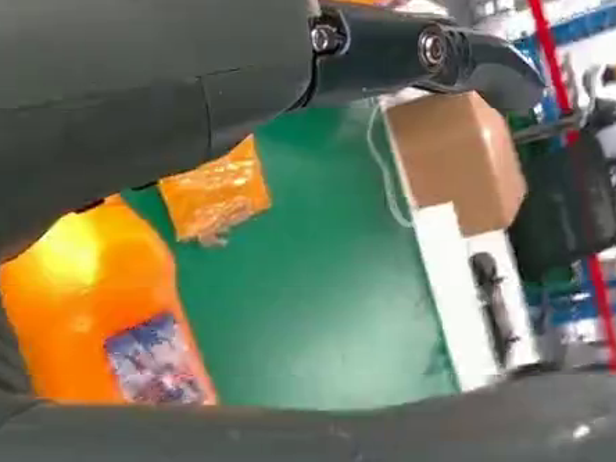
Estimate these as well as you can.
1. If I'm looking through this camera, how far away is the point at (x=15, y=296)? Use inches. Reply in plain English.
Maybe 11.3 inches.
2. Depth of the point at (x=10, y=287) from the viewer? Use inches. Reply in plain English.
It's about 11.3 inches away.
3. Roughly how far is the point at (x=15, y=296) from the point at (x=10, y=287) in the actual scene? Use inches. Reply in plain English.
Around 0.2 inches.
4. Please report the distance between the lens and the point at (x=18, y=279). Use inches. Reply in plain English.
Depth: 11.3 inches.
